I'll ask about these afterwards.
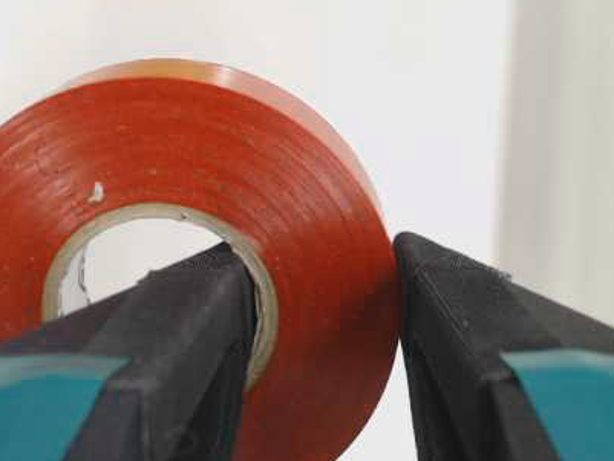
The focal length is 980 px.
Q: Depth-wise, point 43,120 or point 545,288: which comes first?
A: point 43,120
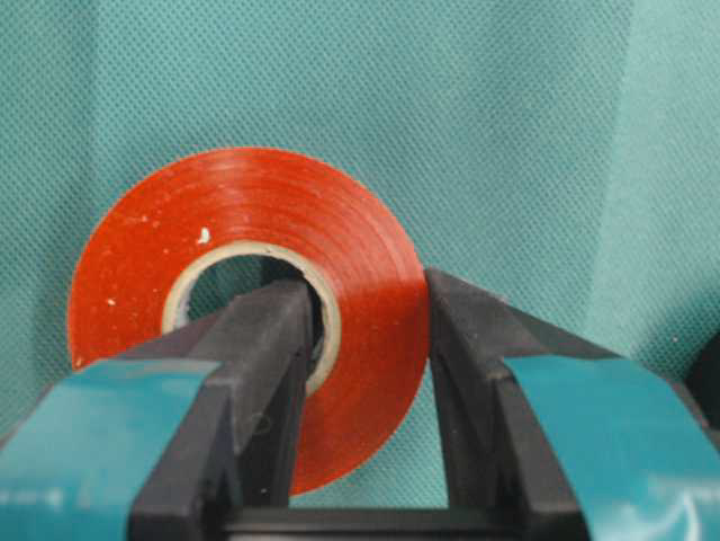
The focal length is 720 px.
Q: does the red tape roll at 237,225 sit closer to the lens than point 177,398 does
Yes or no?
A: no
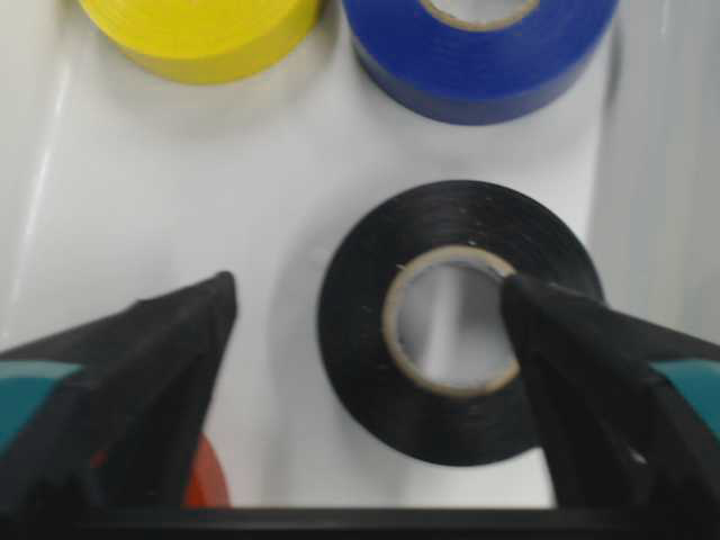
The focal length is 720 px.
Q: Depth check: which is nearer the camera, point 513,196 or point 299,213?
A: point 513,196
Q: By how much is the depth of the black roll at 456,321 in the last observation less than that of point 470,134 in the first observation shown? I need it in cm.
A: 9.0
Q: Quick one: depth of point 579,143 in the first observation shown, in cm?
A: 25.7
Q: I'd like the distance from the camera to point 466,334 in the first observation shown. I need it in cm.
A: 11.2
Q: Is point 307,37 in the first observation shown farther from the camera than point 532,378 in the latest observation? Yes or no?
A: yes
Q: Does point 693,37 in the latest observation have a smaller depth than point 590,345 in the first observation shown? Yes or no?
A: no
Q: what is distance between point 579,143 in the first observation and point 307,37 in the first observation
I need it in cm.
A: 8.5
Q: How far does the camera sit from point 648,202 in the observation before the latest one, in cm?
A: 16.5
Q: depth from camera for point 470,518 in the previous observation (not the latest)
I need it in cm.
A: 7.3
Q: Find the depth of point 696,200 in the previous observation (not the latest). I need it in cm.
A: 16.6
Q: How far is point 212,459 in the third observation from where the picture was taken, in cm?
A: 18.4
